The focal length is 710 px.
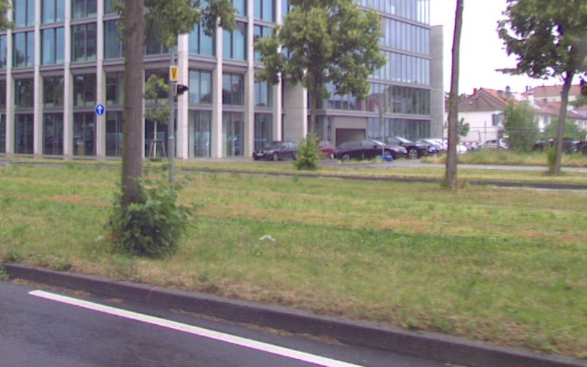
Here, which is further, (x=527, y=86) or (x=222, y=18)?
(x=527, y=86)

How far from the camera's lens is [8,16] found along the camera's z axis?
26189 millimetres

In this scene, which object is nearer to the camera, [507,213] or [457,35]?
[507,213]

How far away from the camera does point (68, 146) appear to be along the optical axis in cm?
5595

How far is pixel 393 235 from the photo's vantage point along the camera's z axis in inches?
444

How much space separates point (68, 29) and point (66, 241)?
4962 cm

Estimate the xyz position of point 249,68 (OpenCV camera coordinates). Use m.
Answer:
(-3.52, -8.88, 56.33)

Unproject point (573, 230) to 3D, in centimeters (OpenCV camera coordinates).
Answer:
(434, 68, 1212)

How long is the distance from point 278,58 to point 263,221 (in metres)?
19.8

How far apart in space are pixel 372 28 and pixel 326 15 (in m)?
2.30

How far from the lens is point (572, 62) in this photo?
2601 cm

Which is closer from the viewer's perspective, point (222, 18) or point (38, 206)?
point (38, 206)

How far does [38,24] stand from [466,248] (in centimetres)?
5477

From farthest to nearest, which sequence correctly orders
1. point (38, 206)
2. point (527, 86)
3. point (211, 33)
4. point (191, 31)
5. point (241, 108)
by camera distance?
point (241, 108) → point (527, 86) → point (211, 33) → point (191, 31) → point (38, 206)

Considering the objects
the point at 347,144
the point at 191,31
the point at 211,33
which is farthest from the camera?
the point at 347,144

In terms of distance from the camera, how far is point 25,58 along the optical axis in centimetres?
5868

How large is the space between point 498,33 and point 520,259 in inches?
802

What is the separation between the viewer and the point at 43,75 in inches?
2274

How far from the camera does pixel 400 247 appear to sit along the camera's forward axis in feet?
32.3

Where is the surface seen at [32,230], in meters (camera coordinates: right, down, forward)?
(-4.21, 0.75, 11.09)

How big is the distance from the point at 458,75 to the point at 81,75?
43.6 meters

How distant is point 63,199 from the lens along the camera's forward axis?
17.7 metres

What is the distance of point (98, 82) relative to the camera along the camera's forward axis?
53.9 metres
